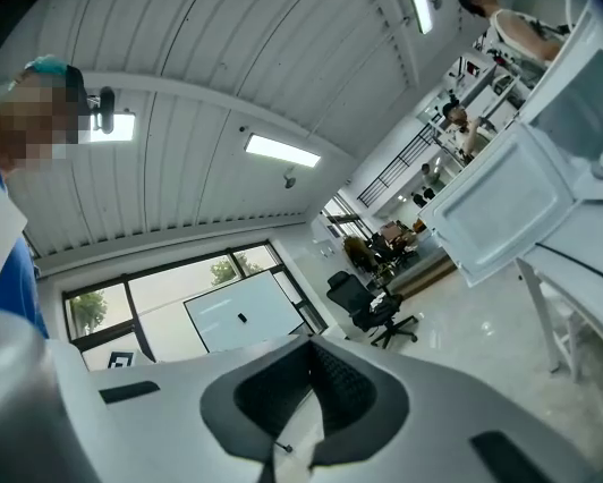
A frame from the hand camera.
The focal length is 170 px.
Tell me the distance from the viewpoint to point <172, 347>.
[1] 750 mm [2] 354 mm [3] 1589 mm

3

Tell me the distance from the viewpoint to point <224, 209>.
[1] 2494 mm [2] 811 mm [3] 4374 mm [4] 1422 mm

1

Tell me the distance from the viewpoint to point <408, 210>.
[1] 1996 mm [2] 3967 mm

2

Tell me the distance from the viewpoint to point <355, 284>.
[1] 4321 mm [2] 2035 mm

2

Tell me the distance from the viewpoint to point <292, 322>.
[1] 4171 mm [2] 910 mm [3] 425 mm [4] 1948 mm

4

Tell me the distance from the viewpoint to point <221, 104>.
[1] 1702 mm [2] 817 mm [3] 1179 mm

3

